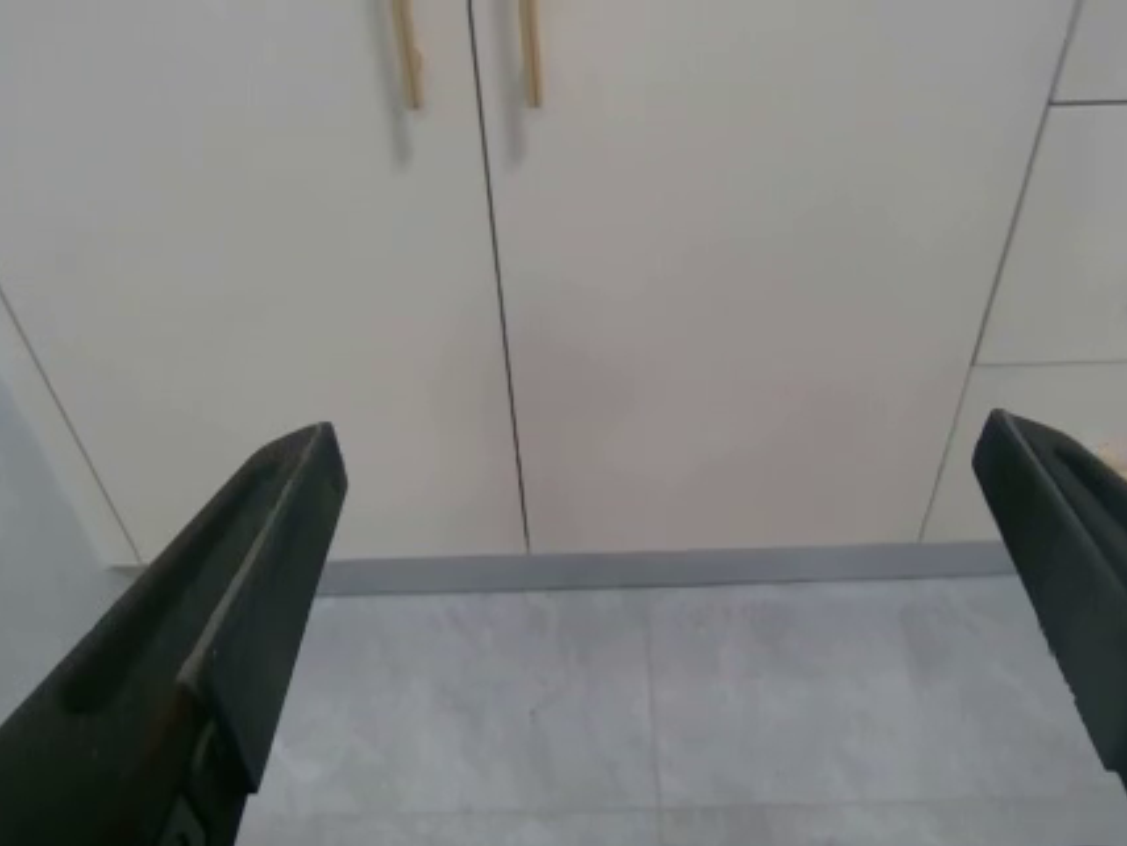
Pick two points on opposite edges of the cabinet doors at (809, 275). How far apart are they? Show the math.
Actual size ≈ 40.2 cm
Edge pixels: (501, 275), (994, 275)
Size in the image = 994 - 501 = 493 px
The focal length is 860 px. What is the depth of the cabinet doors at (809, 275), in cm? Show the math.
Distance = focal length × actual size / size in the image = 860 × 40.2 / 493 = 70.1 cm
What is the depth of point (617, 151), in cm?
62.5
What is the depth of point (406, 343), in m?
0.725
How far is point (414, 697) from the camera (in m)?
0.904
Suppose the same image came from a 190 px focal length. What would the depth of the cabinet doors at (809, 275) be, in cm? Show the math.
Distance = focal length × actual size / size in the image = 190 × 40.2 / 493 = 15.5 cm
